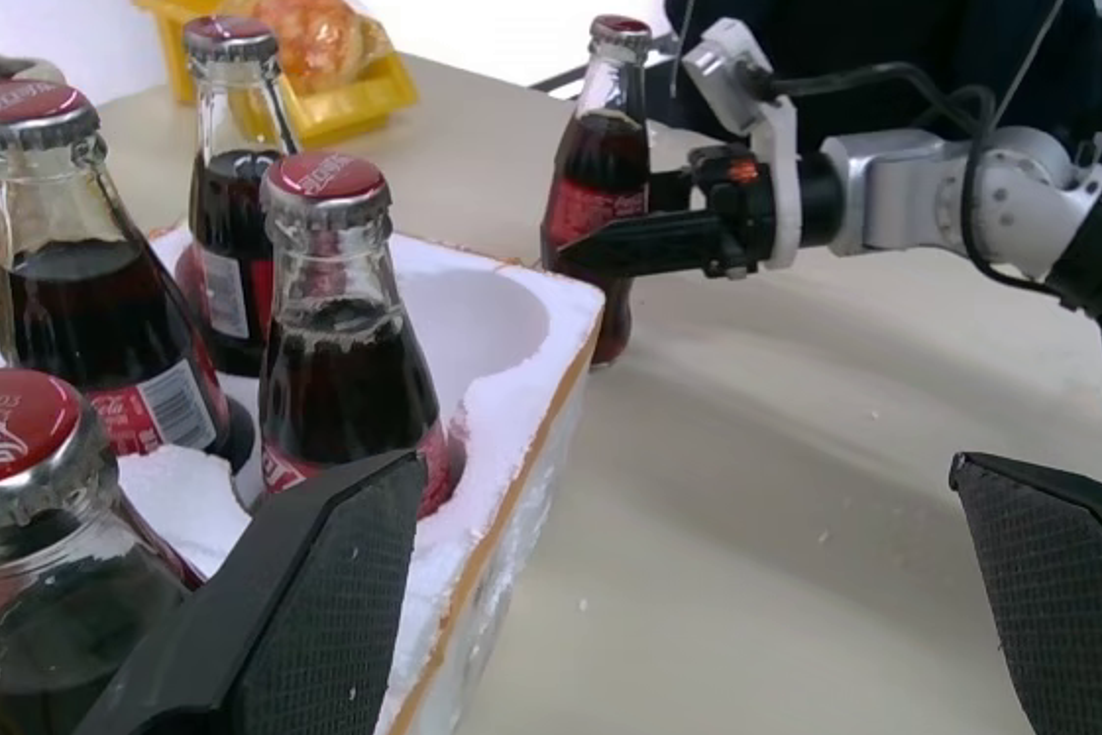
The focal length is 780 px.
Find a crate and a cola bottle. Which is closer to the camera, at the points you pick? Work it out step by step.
Crate: pixel (327, 118), depth ≈ 58.7 cm
Cola bottle: pixel (242, 124), depth ≈ 26.2 cm
Depths: 26.2 < 58.7
Answer: cola bottle
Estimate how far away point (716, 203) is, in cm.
36.4
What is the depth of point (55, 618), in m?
0.12
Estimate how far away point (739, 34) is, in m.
0.37
